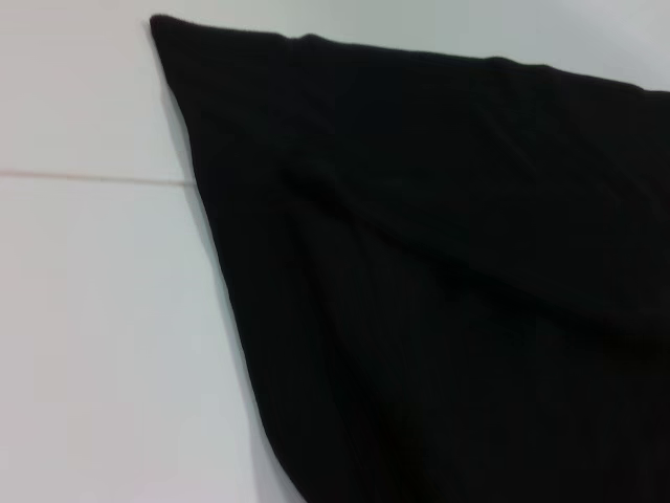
**Question:** How far into the scene is the shirt at (440, 272), counting from the camera?
**Answer:** around 31 cm

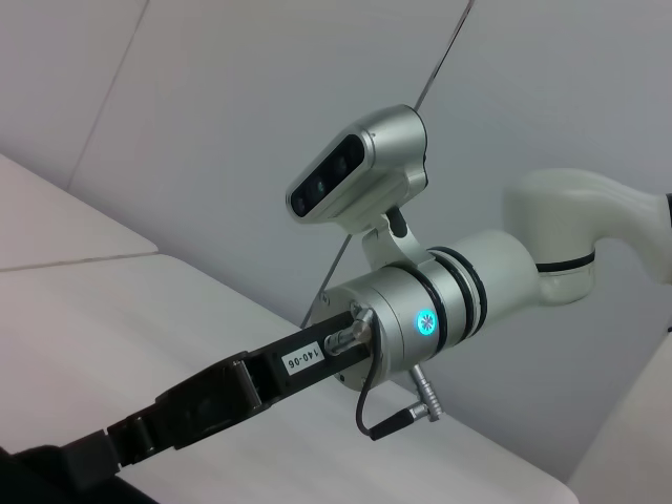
**Question:** How far into the scene is point (620, 147), counting from the camera?
**Answer:** around 75 cm

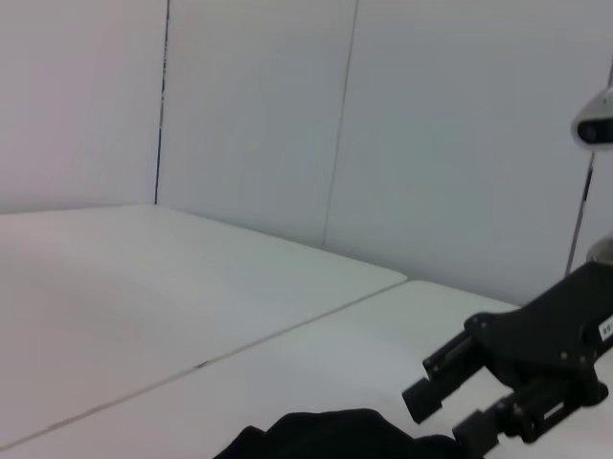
**Question:** How far into the scene is point (298, 183), counting from the camera?
**Answer:** around 103 cm

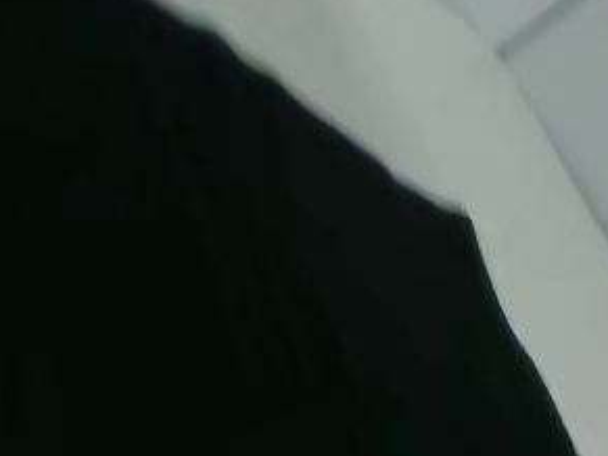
**Question:** How far into the scene is the shirt at (80, 352), counting from the camera?
**Answer:** around 40 cm

